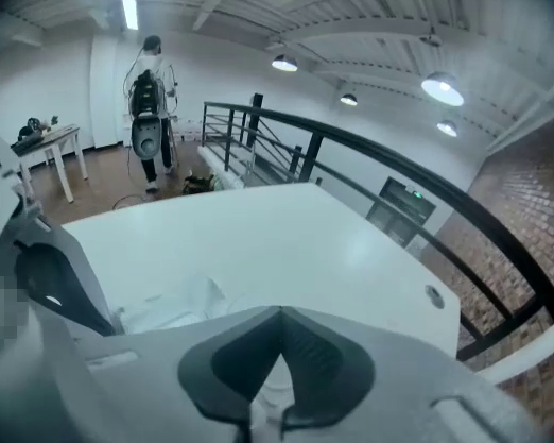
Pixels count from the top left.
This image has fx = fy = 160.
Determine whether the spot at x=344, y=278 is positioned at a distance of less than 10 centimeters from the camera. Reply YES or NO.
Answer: NO.
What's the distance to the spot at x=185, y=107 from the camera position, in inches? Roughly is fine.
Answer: Roughly 126 inches.
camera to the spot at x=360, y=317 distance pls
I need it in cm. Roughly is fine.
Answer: Close to 20 centimeters.
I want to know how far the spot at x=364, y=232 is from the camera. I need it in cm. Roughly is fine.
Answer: I'd say 41 centimeters.
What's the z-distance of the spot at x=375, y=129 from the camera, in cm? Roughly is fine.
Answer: 461 centimeters.
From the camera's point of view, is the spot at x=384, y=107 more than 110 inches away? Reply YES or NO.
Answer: YES.
